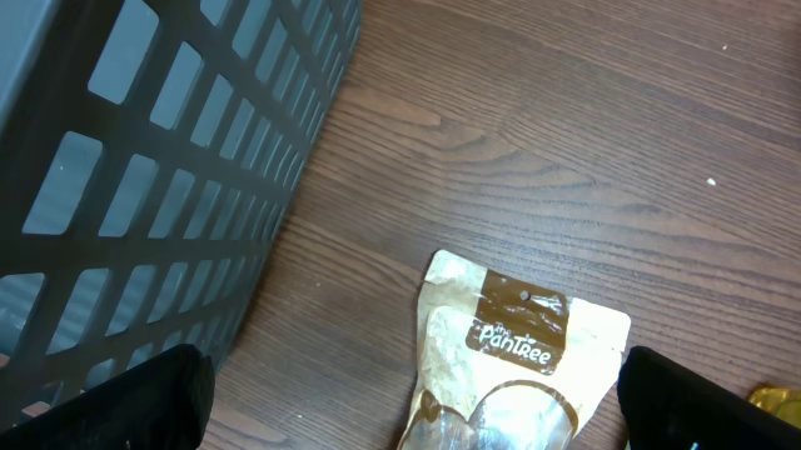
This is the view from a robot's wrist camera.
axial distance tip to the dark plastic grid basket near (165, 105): 2.5 inches.
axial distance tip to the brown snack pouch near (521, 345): 6.3 inches.
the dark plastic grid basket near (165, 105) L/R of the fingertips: Left.
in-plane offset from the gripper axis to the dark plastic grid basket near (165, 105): Left: 3.0 inches, up: 2.0 inches.
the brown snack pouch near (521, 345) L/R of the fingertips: Right.
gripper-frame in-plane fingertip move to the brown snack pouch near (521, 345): Right: 3.5 inches, down: 5.5 inches.
